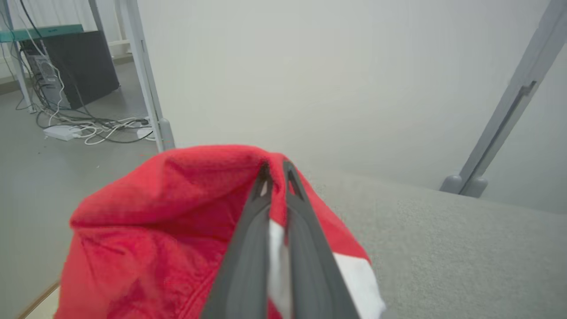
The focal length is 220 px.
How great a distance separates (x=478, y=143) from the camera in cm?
52.3

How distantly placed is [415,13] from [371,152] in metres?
0.337

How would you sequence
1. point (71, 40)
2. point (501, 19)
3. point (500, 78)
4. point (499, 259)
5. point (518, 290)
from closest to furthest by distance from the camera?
point (518, 290)
point (499, 259)
point (501, 19)
point (500, 78)
point (71, 40)

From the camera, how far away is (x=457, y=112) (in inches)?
19.83

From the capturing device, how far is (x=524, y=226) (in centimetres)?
28.2

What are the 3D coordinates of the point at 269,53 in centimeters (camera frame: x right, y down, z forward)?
(-3.7, -25.9, 56.3)

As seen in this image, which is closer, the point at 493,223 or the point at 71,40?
the point at 493,223

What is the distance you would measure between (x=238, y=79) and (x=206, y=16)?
17.8cm

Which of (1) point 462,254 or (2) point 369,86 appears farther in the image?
(2) point 369,86

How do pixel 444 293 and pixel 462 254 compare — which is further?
pixel 462 254

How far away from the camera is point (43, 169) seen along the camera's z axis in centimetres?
88.9

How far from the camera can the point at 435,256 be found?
0.238 meters

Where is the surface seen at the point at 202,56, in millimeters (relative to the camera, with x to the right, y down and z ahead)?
(-234, -279, 620)

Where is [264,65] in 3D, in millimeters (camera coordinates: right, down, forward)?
(-51, -235, 582)

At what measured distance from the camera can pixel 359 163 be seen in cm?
63.6

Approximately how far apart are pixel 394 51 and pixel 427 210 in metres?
0.362

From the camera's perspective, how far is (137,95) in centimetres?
155.8

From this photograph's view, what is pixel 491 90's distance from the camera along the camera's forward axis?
18.25 inches

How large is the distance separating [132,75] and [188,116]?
171.3 cm

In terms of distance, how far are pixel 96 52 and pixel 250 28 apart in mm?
1486

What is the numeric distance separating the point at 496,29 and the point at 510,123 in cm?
22.5

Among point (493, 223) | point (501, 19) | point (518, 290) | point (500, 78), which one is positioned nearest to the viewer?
point (518, 290)

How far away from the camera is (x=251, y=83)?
0.616 meters
